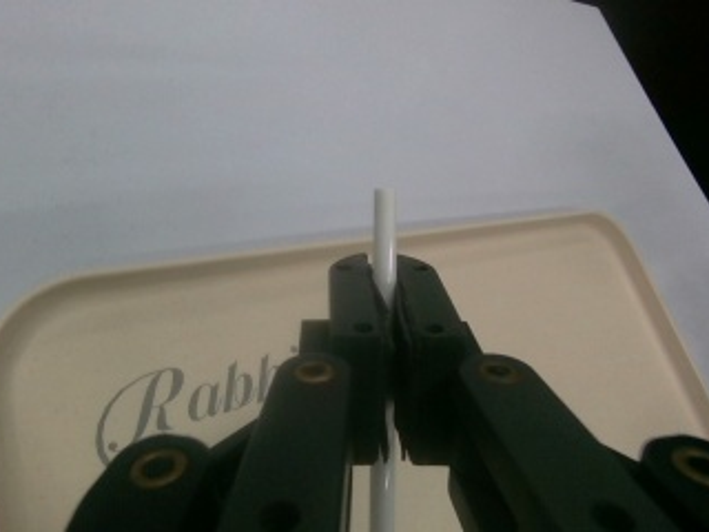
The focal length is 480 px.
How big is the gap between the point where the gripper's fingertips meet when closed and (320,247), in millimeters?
103

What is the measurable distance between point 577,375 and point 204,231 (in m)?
0.22

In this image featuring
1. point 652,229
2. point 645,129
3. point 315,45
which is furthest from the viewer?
point 645,129

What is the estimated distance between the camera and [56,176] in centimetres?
17.6

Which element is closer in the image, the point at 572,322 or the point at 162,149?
the point at 162,149

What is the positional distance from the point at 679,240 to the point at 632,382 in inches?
7.17

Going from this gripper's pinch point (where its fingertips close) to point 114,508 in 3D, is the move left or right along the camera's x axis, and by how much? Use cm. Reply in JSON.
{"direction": "left", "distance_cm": 3.0}

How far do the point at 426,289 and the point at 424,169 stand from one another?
20.5cm

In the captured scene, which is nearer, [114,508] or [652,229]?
[114,508]

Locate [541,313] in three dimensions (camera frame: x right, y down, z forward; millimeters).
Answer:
(109, 28, 287)

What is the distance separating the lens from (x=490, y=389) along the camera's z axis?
68 mm

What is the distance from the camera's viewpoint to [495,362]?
74 mm

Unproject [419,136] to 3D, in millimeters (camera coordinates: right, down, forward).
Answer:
(40, -79, 296)

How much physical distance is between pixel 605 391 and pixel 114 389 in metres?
0.27

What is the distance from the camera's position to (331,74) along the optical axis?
0.28 meters

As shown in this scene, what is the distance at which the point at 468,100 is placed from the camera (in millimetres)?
338

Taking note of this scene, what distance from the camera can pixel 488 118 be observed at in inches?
13.48

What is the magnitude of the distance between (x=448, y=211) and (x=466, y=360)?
0.22 meters

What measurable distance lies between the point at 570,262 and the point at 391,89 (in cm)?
16.1

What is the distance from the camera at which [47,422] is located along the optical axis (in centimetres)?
14.4

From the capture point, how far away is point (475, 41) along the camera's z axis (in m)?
0.38

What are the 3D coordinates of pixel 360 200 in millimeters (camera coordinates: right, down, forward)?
(3, -34, 250)

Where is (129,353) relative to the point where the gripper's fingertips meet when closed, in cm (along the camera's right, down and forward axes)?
(-8.3, 2.3, 5.0)

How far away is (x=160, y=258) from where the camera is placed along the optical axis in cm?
18.5

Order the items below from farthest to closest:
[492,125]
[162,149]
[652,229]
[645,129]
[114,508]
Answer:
[645,129], [652,229], [492,125], [162,149], [114,508]

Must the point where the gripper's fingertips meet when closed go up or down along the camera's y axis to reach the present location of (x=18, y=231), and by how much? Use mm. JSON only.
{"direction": "up", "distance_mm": 20}

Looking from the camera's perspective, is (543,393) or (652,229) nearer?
(543,393)
